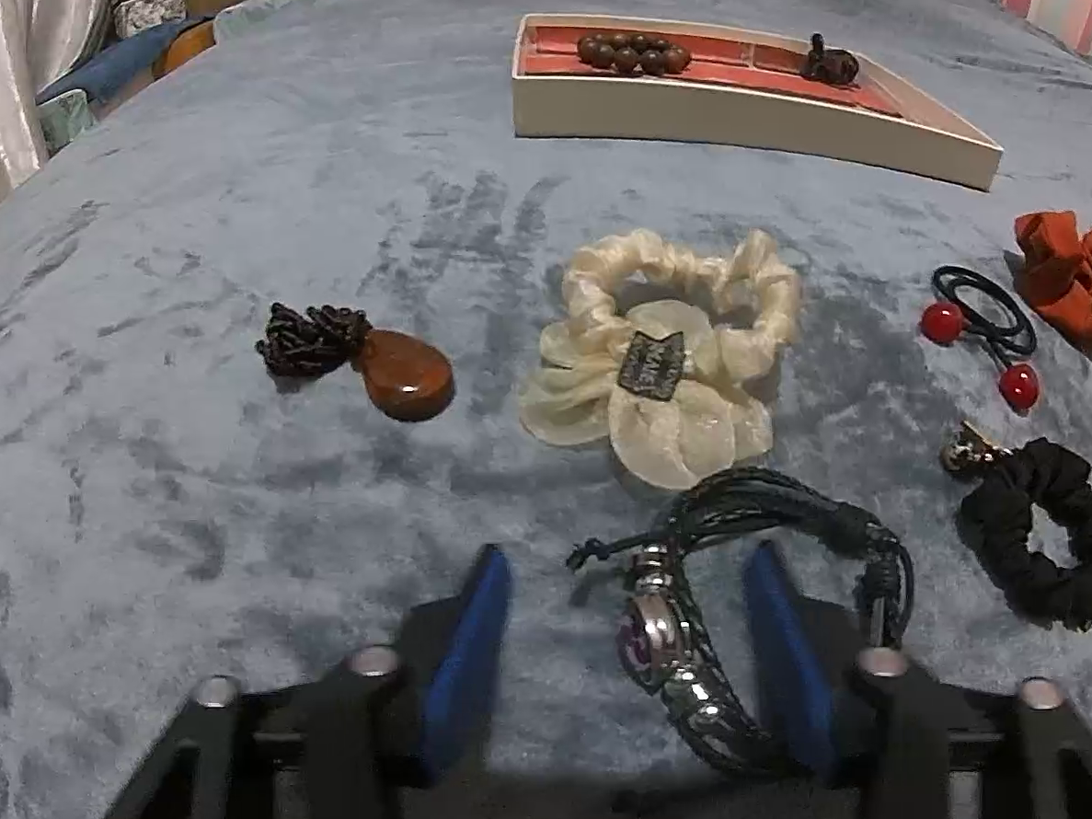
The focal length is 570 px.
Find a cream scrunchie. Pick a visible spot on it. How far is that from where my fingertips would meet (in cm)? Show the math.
Where the fingertips would meet: pixel (624, 551), depth: about 13.1 cm
Cream scrunchie: pixel (713, 425), depth: about 14.1 cm
Forward = object depth - fingertip depth = 14.1 - 13.1 = 1.0 cm
Right of the fingertips: about 2.2 cm
Down from the fingertips: about -2.9 cm
Straight-line distance = sqrt(forward^2 + right^2 + down^2) = sqrt(1.0^2 + 2.2^2 + (-2.9)^2) = 3.8 cm
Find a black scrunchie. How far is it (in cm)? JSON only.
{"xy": [1045, 475], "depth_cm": 13.6}
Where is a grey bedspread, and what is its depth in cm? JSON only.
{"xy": [401, 184], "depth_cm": 23.4}
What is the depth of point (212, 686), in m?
0.06
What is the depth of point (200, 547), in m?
0.11
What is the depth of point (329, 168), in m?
0.24
